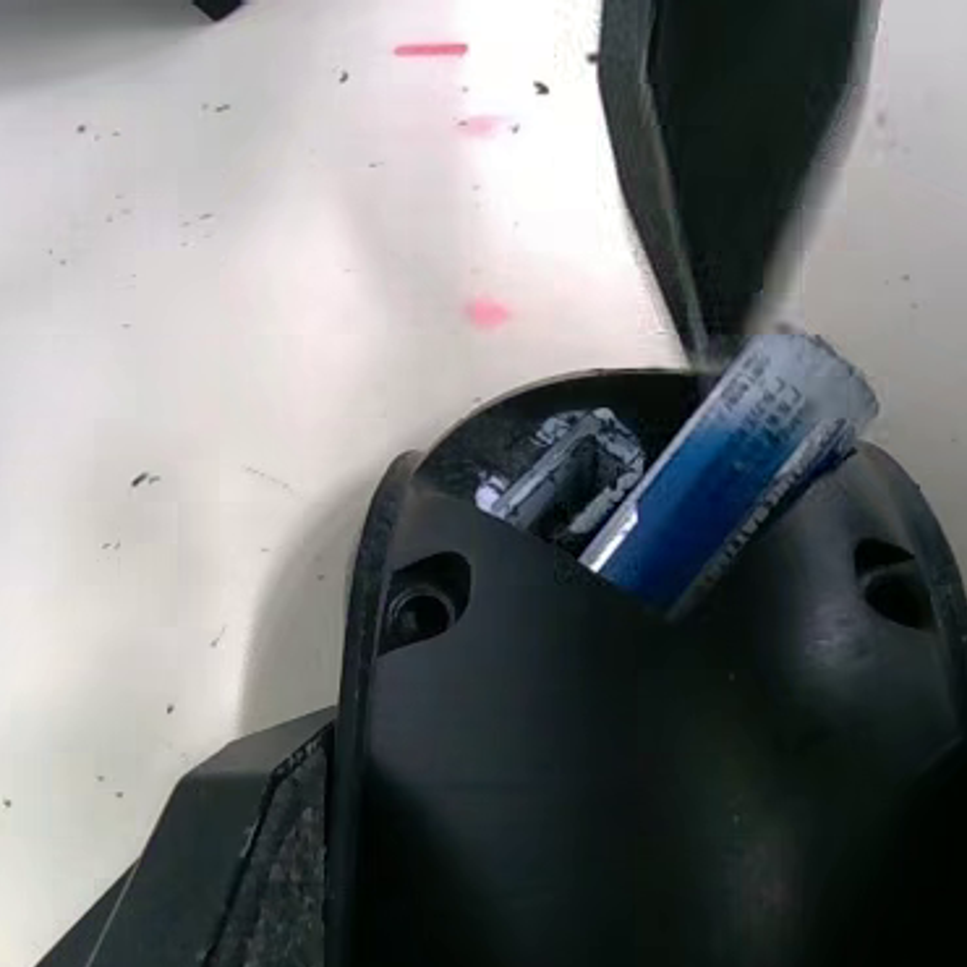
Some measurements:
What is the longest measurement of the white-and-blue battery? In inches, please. 1.1 in
